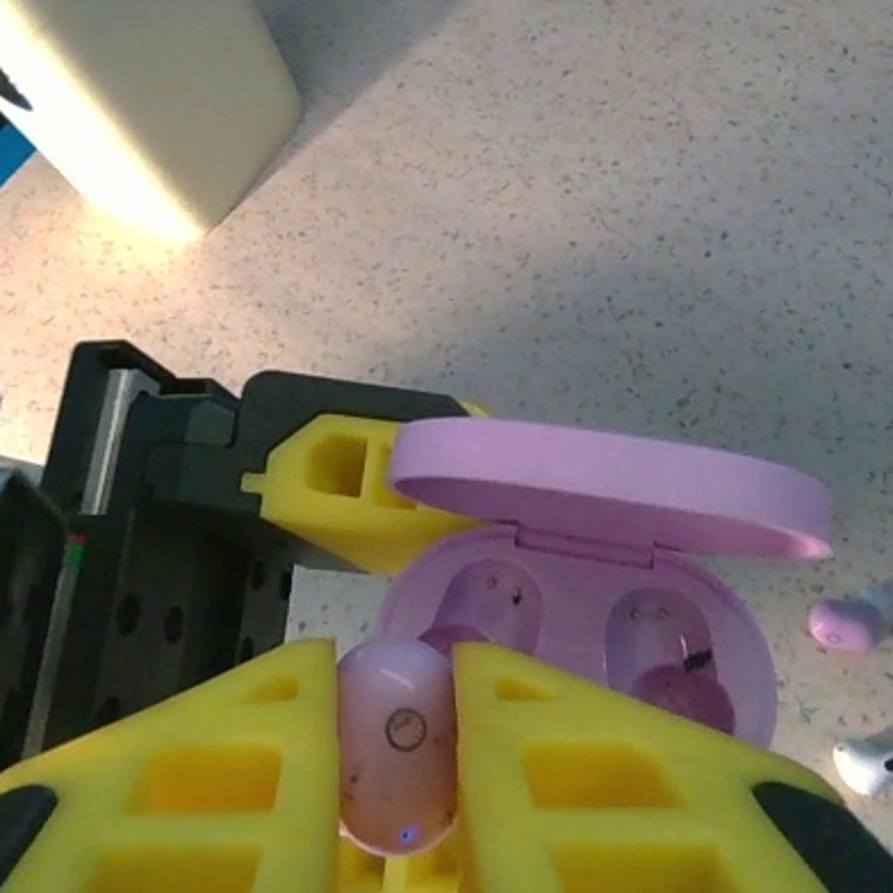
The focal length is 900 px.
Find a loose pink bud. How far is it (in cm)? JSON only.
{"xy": [844, 618], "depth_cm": 28.8}
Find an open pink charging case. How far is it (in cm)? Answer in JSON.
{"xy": [588, 625], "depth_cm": 13.2}
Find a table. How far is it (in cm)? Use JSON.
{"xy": [680, 146], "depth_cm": 42.4}
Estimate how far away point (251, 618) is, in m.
0.181
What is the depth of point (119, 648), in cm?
14.4
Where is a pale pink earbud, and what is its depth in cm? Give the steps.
Pixel: (395, 773)
Opposite edges: (395, 640), (401, 854)
Size in pixels = sqrt((401 - 395)^2 + (854 - 640)^2) = 214 px
Physical size ≈ 2.0 cm
Depth = focal length * physical size / size in pixels = 900 * 2.0 / 214 = 8.4 cm
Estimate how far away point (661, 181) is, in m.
0.418
